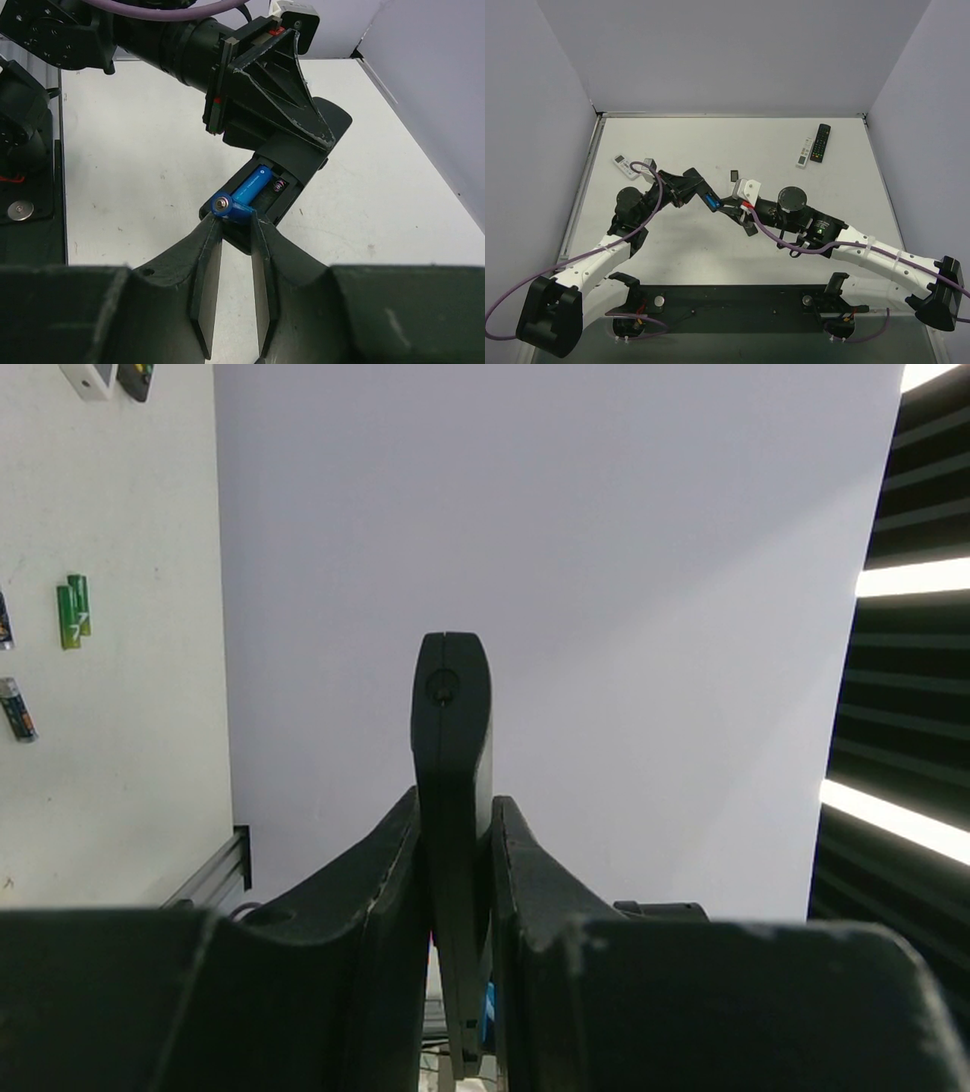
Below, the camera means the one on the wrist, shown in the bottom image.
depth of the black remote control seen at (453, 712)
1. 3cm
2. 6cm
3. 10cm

3.

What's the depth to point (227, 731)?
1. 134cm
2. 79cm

2.

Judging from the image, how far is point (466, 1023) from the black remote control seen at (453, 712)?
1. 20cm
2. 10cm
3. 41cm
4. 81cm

2.

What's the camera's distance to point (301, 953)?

4cm

